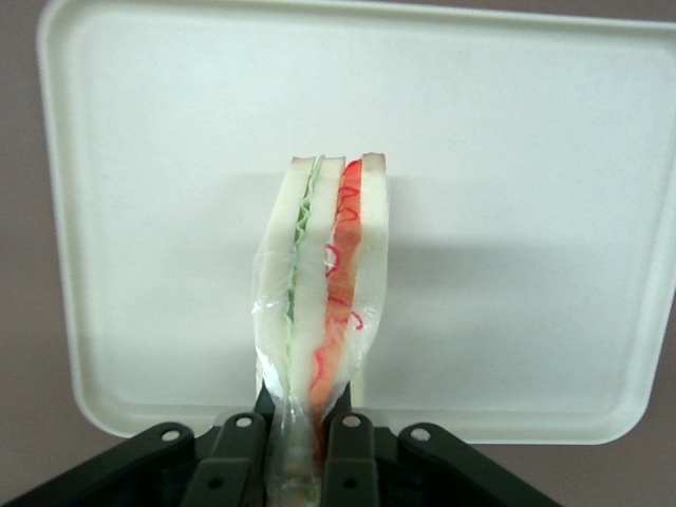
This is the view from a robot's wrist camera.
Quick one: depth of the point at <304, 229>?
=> About 14.0 cm
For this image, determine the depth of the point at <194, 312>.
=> About 26.0 cm
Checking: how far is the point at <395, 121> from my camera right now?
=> About 23.7 cm
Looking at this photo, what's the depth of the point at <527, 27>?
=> About 22.6 cm
